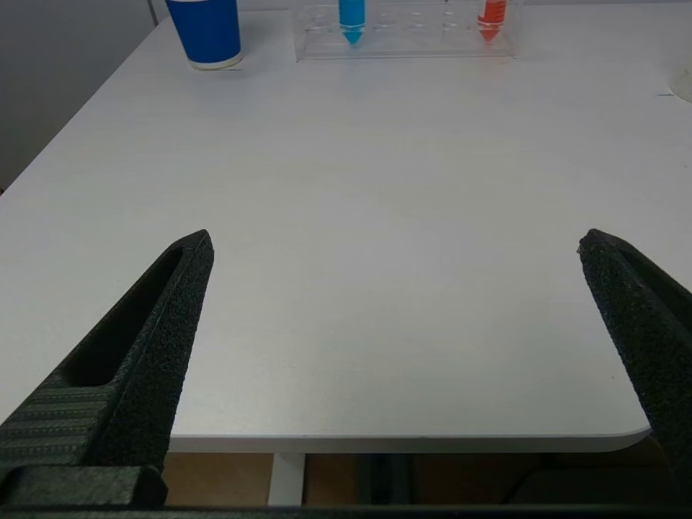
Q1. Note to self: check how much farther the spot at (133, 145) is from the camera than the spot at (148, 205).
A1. 5.9 cm

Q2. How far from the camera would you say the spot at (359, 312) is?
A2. 29.0 cm

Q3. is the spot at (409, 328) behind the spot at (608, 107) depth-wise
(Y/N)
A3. N

